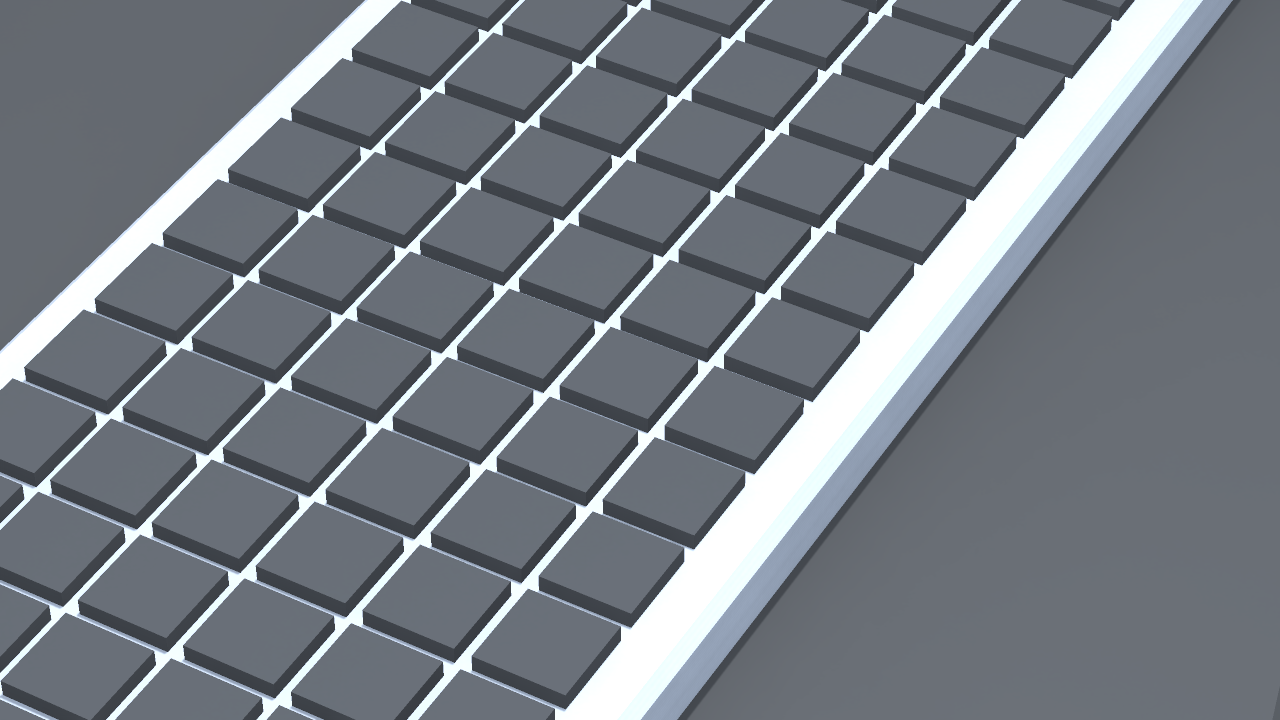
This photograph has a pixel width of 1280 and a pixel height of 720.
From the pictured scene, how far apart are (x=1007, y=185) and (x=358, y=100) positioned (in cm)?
11.1

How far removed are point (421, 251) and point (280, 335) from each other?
0.032 metres

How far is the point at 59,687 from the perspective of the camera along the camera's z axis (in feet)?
1.899

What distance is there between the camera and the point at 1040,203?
666mm

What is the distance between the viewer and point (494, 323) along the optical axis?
63.8cm

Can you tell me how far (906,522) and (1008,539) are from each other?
0.016m

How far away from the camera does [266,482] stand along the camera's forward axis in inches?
24.04

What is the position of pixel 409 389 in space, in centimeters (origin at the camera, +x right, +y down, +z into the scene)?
(-3.6, 0.5, 63.1)

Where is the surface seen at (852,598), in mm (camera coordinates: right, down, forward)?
(33, 37, 615)

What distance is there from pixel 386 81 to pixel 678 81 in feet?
0.165

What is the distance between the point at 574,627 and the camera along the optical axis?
1.926 feet

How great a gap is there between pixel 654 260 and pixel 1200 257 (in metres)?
0.095

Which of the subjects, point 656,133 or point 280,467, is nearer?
point 280,467

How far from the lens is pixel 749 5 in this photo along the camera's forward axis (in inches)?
27.59

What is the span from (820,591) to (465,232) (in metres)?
0.089

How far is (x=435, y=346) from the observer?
0.637m

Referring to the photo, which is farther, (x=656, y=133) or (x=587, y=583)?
(x=656, y=133)

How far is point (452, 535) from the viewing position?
60.2 cm

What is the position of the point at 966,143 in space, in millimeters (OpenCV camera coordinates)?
(55, -36, 671)

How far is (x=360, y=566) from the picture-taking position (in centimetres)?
59.7
